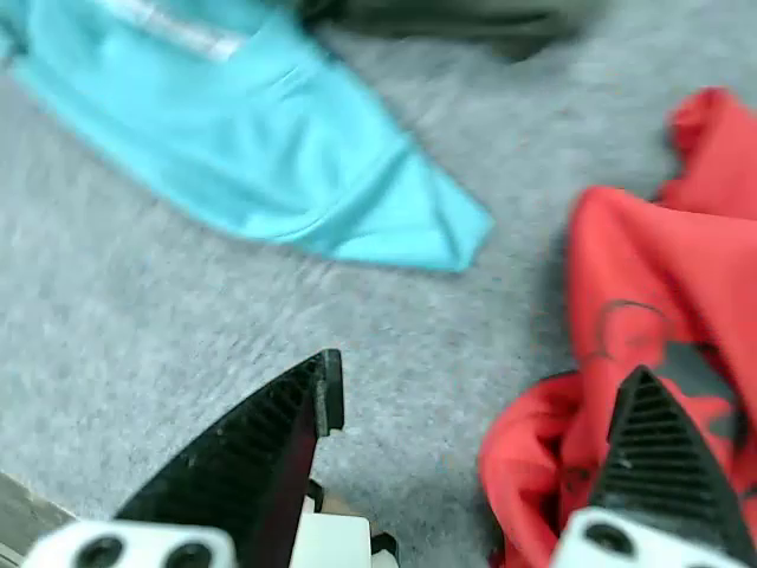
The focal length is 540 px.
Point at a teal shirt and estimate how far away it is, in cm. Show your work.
Pixel: (272, 153)
Edges: (178, 205), (306, 39)
Span in pixels = √((306 - 178)² + (205 - 39)²) = 210 px
Physical span ≈ 8.4 cm
Distance from the camera = focal length · physical span / span in pixels = 540 · 8.4 / 210 = 21.6 cm
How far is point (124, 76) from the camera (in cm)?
20.5
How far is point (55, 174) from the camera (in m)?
0.241
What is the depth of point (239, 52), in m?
0.214
